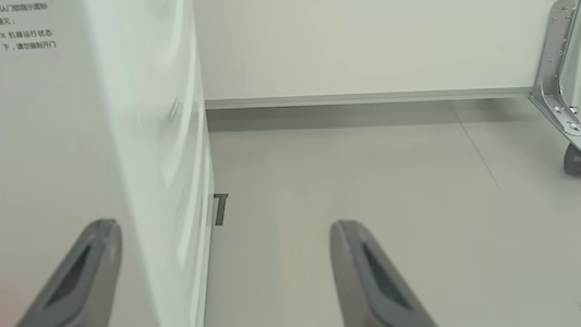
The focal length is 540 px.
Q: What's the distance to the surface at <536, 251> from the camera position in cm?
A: around 76.3cm
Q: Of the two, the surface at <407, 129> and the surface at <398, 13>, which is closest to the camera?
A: the surface at <398, 13>
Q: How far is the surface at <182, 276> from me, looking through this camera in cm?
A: around 49.8cm
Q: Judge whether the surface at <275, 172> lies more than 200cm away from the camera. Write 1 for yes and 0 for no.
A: 0
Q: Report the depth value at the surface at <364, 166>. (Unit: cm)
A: around 95.9cm
